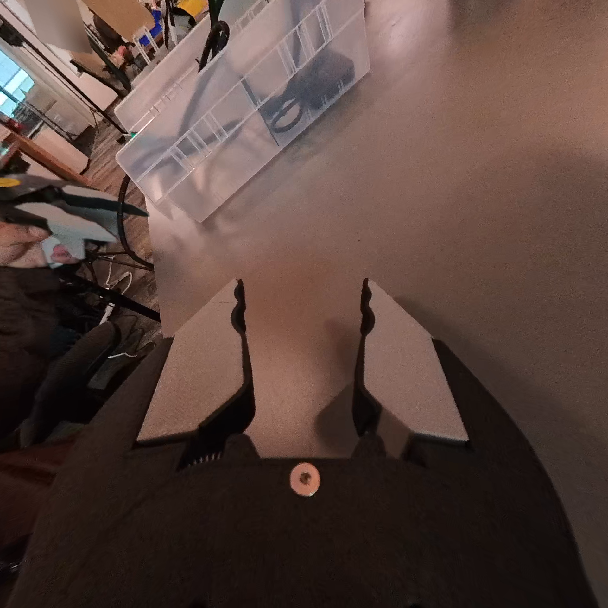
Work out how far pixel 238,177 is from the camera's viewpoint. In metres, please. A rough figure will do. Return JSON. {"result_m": 0.30}
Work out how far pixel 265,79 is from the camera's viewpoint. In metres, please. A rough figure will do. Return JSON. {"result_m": 0.25}
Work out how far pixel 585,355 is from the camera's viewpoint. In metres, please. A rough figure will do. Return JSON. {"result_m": 0.11}
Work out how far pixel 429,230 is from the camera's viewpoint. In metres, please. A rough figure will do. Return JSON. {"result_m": 0.17}
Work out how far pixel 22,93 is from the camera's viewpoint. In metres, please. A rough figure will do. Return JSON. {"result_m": 4.52}
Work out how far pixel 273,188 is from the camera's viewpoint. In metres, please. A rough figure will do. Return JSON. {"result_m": 0.28}
